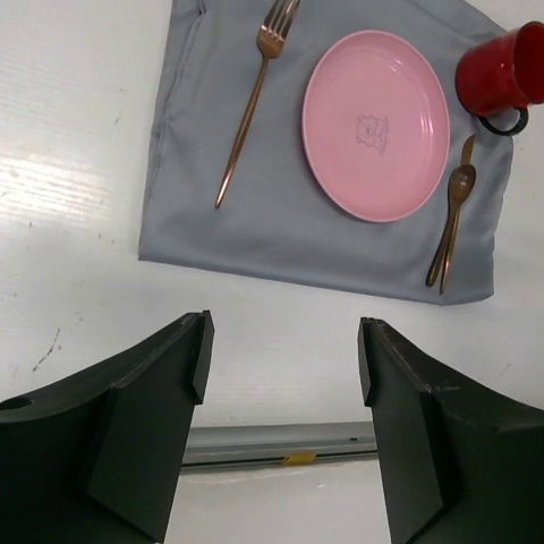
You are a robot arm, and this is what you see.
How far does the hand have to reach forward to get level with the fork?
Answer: 37.5 centimetres
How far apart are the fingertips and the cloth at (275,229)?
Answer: 30.9 centimetres
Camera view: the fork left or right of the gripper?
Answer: Left
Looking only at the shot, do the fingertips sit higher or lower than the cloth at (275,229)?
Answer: Lower
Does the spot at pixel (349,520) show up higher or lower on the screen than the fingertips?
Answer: Lower
